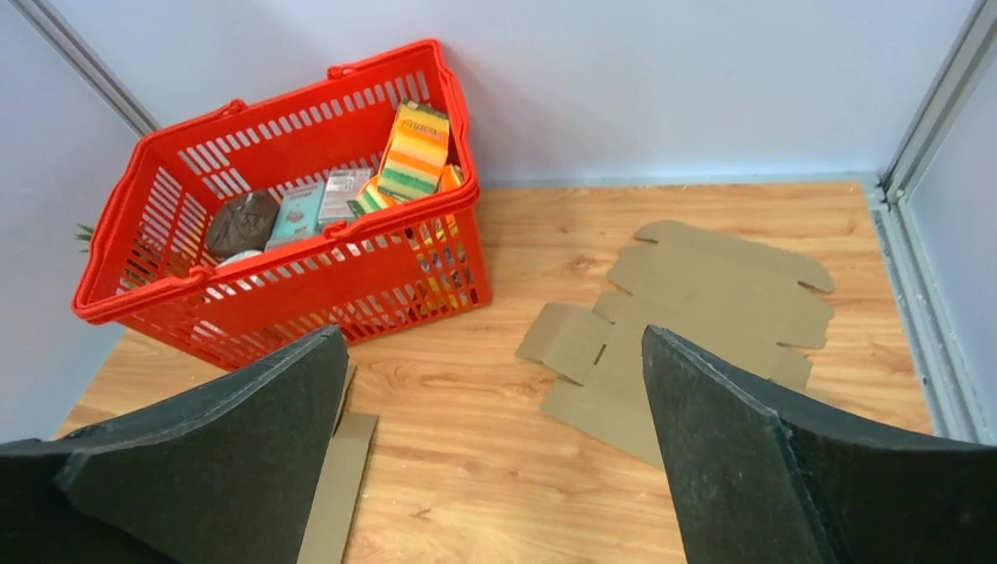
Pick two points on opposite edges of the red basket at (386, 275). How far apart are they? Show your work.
Physical size ~ 44.2 cm
Edge pixels: (80, 282), (474, 167)
Size in pixels = sqrt((474 - 80)**2 + (282 - 167)**2) = 410 px
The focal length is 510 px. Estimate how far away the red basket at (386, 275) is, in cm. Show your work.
Depth = focal length * physical size / size in pixels = 510 * 44.2 / 410 = 55.0 cm
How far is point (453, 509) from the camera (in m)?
0.55
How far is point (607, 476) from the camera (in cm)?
53.5
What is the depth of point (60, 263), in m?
0.78
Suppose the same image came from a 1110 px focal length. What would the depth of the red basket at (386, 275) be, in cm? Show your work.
Depth = focal length * physical size / size in pixels = 1110 * 44.2 / 410 = 119.7 cm
